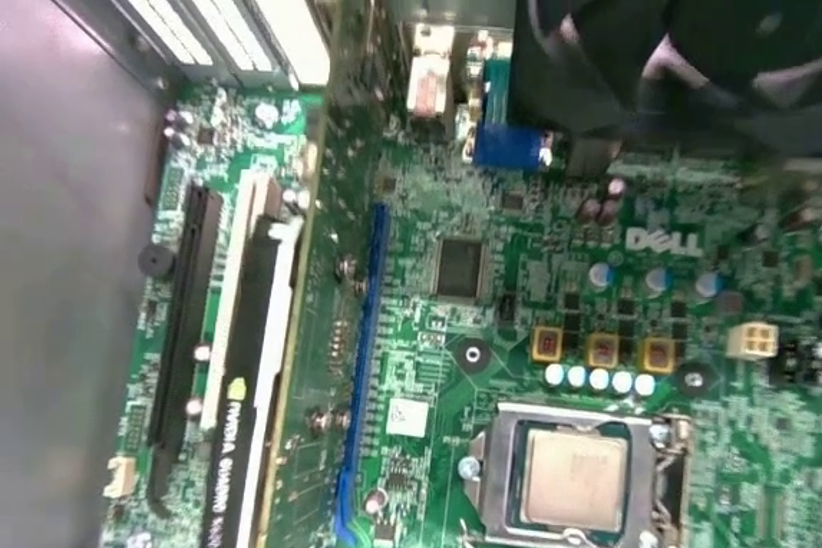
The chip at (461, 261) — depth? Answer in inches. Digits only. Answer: 7.7
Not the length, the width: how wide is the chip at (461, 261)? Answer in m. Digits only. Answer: 0.015
